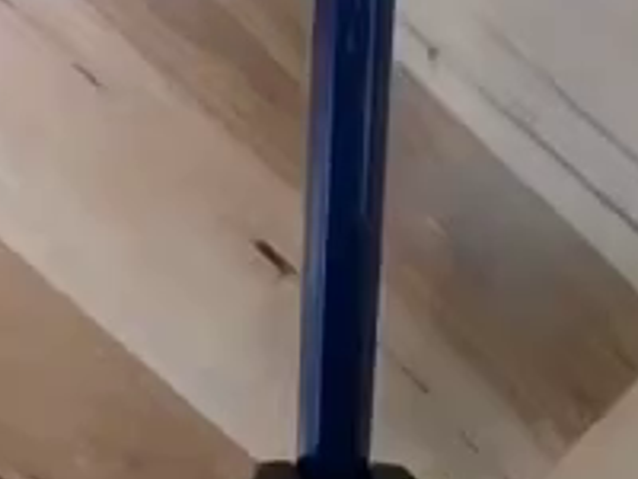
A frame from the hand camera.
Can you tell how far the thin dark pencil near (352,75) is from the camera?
10.9 cm.
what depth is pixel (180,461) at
12.0 cm.
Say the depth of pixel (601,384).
12.2 cm.
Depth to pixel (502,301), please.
12.0 cm.
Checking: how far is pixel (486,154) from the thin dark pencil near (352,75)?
2.0 cm.
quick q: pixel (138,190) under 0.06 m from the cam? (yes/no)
No.
